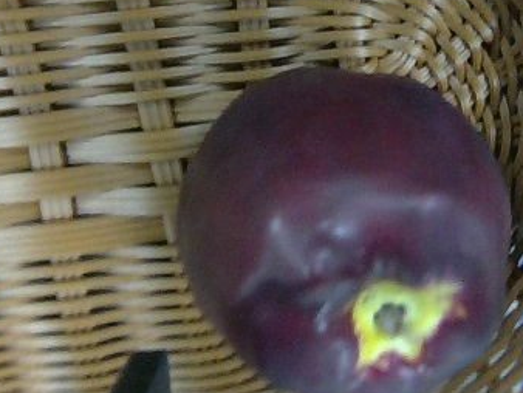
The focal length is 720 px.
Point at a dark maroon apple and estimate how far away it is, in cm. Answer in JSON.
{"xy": [344, 215], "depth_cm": 14.2}
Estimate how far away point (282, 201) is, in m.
0.146
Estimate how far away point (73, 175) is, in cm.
20.4
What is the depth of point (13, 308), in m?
0.210
